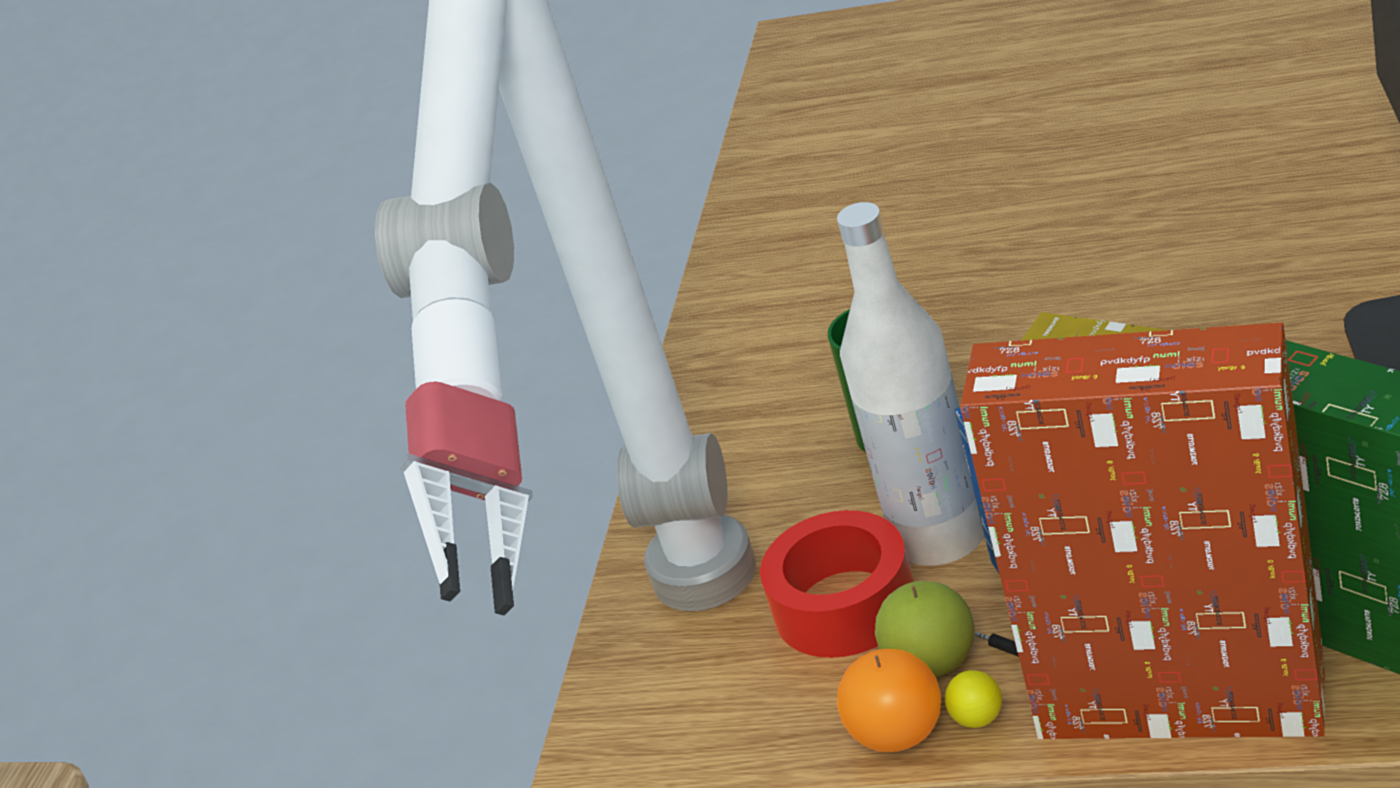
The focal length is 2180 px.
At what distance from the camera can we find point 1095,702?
146.9cm

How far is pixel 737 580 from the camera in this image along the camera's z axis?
169.1 centimetres

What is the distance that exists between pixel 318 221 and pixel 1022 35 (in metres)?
2.283

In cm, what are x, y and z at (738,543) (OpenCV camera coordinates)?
(3.0, 11.6, 169.7)

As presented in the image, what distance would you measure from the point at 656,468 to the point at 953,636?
0.258 metres

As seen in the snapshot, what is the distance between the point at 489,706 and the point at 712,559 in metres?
1.428

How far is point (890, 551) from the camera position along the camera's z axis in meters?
1.624

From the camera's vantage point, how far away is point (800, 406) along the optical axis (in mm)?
1875

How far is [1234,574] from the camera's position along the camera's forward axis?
1370 mm

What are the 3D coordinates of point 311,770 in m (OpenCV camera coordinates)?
(-0.542, 0.525, 3.039)

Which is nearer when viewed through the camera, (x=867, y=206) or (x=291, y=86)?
(x=867, y=206)

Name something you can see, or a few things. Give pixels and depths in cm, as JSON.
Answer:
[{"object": "box", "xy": [1151, 531], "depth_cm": 136.2}]

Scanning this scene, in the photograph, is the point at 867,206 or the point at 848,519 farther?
the point at 848,519

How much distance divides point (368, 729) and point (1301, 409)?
1.953 meters

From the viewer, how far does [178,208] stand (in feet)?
14.722

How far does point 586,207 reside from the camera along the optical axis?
4.909 ft

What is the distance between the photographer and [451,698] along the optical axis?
10.115ft

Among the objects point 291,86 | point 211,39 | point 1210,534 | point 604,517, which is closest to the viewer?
point 1210,534
